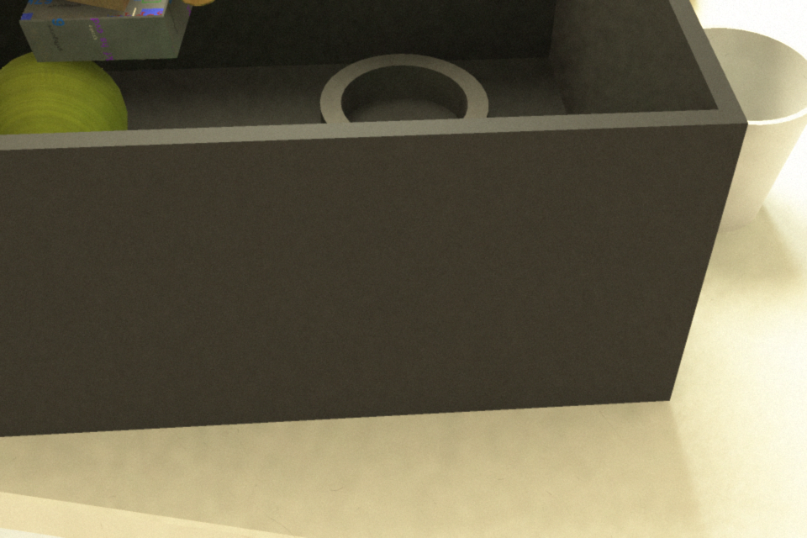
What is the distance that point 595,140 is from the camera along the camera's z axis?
45.6 cm

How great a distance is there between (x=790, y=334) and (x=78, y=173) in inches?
14.57

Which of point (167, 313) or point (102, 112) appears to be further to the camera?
point (102, 112)

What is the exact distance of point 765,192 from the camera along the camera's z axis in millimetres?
650

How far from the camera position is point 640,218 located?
48.7cm

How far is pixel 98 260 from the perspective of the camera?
47.8 cm

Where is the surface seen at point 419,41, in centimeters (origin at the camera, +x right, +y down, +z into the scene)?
(1.1, -14.8, 76.2)

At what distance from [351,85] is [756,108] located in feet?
0.784

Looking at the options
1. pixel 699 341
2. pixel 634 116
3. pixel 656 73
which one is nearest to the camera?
pixel 634 116

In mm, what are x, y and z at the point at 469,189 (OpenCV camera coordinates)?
(26, -32, 468)

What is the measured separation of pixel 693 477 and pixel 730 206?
0.172 m

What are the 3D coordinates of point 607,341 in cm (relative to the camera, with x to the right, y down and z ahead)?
(9.4, 3.3, 54.0)

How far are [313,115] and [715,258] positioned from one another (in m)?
0.258

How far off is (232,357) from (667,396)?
0.212 m

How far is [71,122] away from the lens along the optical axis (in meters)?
0.622

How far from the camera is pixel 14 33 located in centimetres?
73.2

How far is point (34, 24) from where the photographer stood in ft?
1.989

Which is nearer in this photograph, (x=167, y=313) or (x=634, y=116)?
(x=634, y=116)

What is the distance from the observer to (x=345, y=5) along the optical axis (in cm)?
73.8

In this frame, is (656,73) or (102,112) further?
(102,112)

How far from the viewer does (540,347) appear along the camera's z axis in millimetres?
539

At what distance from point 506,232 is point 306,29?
0.314 meters

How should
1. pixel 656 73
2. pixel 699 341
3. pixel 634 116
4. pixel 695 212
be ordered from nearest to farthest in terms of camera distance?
pixel 634 116, pixel 695 212, pixel 656 73, pixel 699 341
